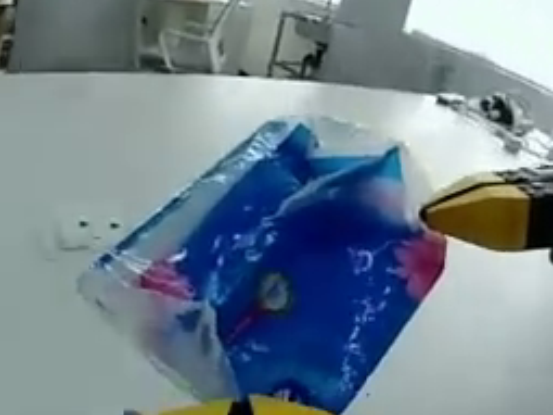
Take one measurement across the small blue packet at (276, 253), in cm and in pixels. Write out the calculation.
True span ≈ 10.5 cm
Edge pixels: (197, 178), (382, 353)
Span in the image = √((382 - 197)² + (353 - 178)²) = 255 px
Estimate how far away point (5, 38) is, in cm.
235.4
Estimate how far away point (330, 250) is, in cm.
17.5
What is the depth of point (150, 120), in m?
0.75
